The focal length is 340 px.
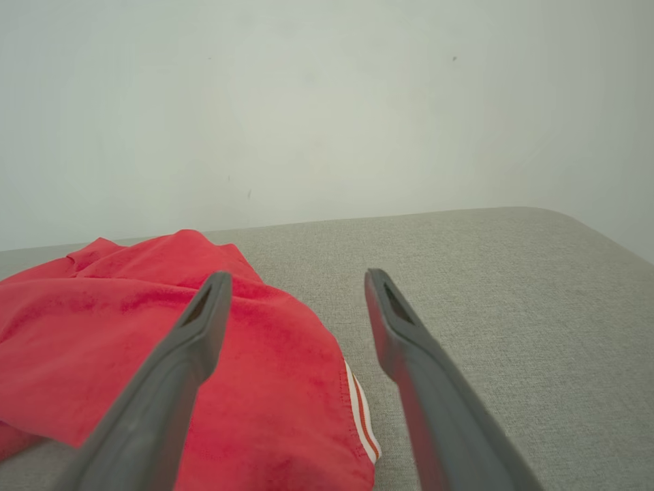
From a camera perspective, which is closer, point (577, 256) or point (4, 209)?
point (577, 256)

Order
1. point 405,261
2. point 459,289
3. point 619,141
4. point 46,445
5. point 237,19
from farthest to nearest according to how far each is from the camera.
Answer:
point 619,141
point 237,19
point 405,261
point 459,289
point 46,445

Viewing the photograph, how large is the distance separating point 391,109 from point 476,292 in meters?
0.431

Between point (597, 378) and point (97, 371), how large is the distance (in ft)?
1.103

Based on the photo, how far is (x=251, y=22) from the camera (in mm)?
569

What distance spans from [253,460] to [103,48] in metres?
0.705

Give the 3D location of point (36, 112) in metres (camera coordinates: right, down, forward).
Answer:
(-0.549, -0.253, 0.606)

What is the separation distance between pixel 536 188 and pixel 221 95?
2.090 ft

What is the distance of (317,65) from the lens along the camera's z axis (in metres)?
0.598

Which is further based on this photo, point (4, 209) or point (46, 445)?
point (4, 209)

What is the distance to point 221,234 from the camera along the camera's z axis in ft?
1.612

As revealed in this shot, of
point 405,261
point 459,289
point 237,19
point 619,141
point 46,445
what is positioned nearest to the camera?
point 46,445

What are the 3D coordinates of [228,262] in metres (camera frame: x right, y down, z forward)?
(-0.087, 0.015, 0.291)

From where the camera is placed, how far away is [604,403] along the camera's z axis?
0.210 meters

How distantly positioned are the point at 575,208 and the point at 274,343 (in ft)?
2.476

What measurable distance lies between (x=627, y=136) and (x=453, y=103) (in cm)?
35.1

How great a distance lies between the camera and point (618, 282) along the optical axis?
0.326 m

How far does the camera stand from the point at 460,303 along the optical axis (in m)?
0.301

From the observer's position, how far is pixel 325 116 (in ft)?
2.074

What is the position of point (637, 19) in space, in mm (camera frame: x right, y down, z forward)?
(528, -384, 580)

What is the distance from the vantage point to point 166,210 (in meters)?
0.689

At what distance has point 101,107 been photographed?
609 millimetres

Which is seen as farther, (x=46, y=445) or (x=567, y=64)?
(x=567, y=64)
